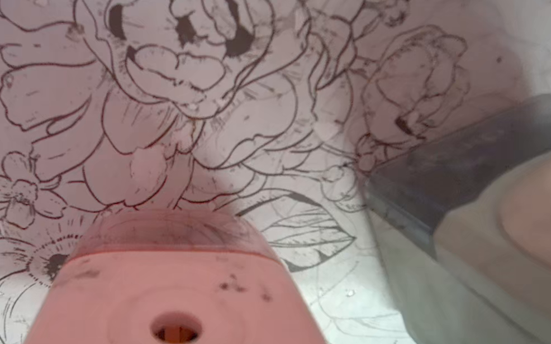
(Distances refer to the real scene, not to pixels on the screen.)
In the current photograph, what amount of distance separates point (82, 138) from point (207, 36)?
0.152 ft

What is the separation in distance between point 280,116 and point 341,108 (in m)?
0.018

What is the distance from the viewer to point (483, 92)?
12.9cm

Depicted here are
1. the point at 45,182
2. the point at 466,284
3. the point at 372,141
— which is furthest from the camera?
the point at 372,141

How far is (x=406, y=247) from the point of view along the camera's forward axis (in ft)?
0.350

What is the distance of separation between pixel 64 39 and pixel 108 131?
0.027 metres

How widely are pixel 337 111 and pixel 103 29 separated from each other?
71 mm

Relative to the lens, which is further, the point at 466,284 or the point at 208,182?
the point at 208,182

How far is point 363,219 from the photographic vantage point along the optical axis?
0.429 feet

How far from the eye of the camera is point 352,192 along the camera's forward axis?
128mm

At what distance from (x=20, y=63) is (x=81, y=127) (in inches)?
0.93

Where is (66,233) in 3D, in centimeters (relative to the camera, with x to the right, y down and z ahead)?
(-6.8, 1.9, 10.9)

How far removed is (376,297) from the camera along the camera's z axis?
13.8 centimetres

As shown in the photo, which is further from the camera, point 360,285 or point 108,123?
point 360,285

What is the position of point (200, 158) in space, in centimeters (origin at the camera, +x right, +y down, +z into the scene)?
(-2.4, -0.4, 11.5)

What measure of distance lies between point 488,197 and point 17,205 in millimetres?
122

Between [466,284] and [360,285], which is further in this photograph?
[360,285]

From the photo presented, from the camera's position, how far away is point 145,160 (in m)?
0.111

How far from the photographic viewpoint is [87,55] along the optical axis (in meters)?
0.100

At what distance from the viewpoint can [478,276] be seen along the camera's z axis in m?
0.076

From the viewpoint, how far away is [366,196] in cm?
12.5

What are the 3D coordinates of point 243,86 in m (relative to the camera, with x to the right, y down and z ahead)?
(-0.010, -0.023, 0.113)

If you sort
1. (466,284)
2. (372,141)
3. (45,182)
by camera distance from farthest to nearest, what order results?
(372,141)
(45,182)
(466,284)
